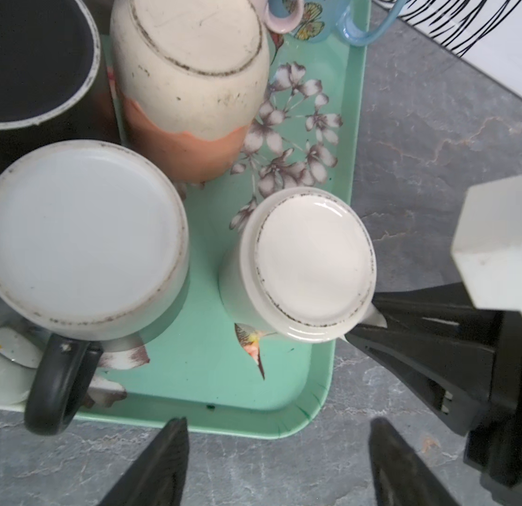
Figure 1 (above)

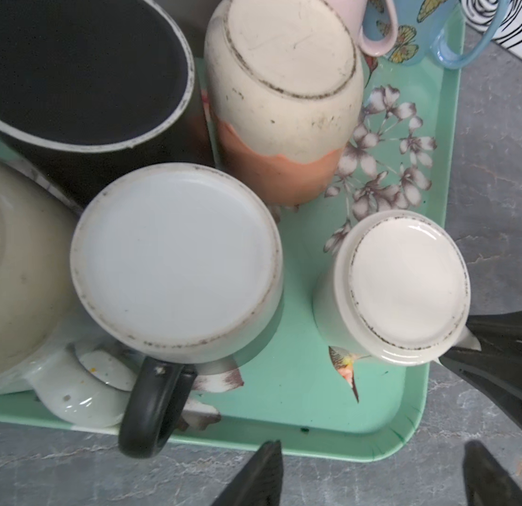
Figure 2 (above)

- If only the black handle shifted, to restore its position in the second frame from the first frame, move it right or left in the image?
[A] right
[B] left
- A
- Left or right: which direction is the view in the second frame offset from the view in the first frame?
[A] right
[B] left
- B
